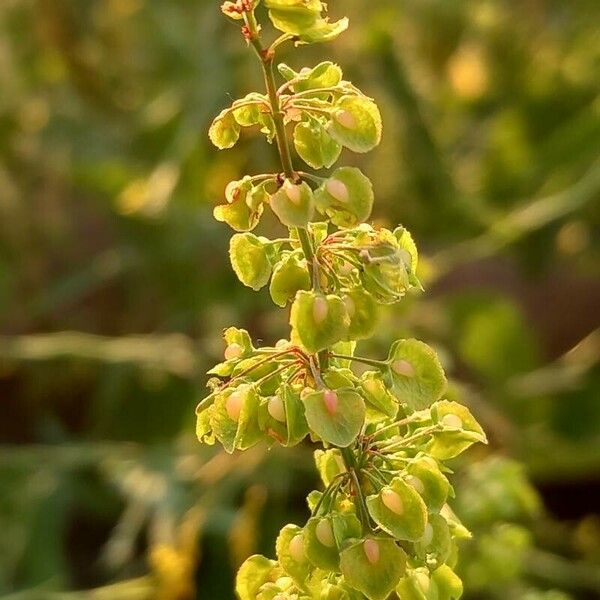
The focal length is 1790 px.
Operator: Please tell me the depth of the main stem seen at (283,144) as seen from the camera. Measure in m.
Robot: 0.137 metres
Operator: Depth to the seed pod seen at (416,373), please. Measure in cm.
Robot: 14.6 centimetres
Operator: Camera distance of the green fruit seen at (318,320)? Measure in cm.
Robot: 13.8 centimetres
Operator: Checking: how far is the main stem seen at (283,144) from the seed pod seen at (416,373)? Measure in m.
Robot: 0.023 metres
